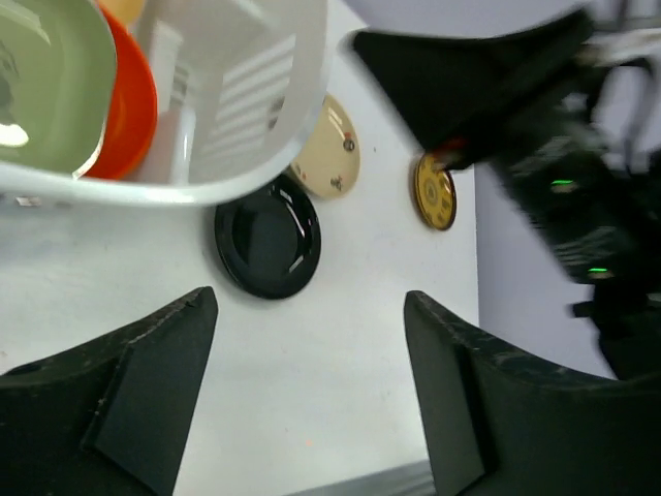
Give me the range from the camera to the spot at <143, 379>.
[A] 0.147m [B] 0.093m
B

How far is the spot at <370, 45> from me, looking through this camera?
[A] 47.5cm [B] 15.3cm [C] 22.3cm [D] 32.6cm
C

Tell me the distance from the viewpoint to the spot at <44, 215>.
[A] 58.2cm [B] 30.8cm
B

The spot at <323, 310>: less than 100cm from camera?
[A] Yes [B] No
A

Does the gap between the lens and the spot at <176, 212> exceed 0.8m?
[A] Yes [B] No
B

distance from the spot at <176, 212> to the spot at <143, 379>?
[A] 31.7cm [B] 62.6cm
A

